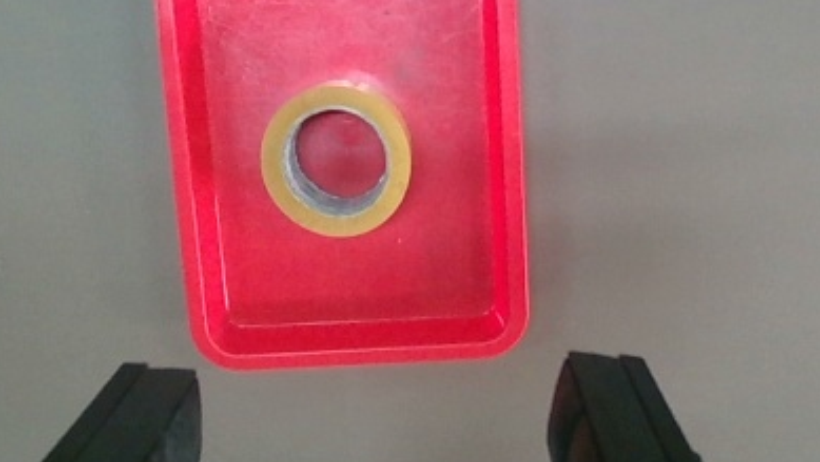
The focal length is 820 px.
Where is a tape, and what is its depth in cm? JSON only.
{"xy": [336, 161], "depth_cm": 64.3}
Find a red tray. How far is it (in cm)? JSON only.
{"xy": [228, 262], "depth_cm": 65.6}
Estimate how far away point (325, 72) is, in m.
0.633
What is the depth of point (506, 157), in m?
0.618
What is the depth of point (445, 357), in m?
0.635
